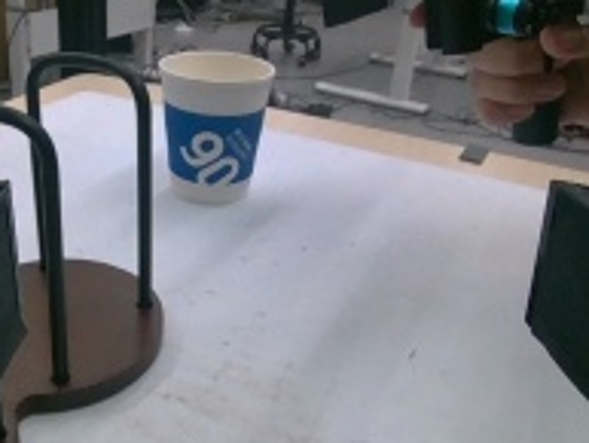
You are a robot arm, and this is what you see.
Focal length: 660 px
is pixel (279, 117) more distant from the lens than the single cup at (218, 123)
yep
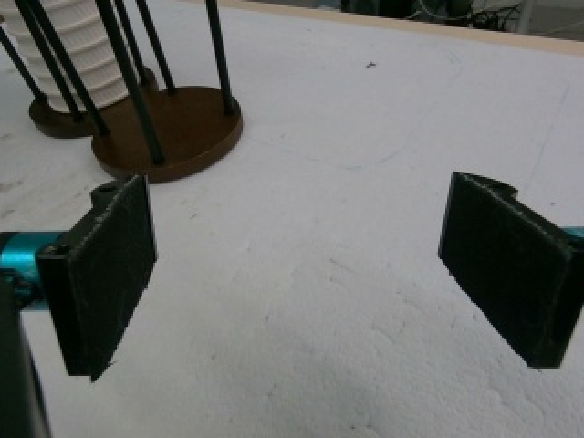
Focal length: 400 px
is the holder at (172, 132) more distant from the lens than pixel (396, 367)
yep
